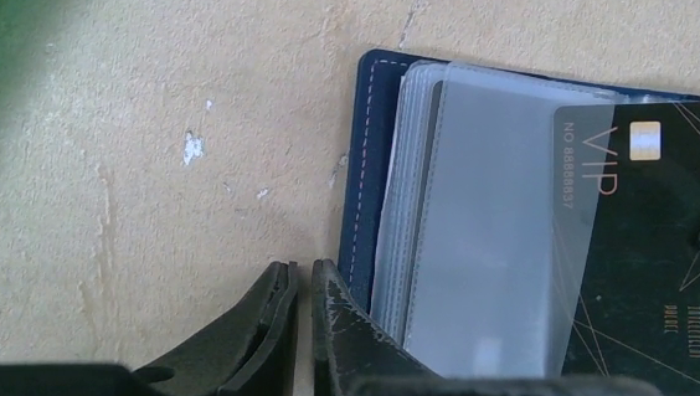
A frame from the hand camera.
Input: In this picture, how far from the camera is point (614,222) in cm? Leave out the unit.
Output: 15.7
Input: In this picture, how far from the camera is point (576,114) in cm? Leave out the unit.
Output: 15.6
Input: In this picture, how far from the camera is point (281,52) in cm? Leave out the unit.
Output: 14.5
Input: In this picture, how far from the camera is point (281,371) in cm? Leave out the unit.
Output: 10.8
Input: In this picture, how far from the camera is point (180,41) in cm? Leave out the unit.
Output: 14.0
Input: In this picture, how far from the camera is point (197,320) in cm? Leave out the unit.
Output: 14.9
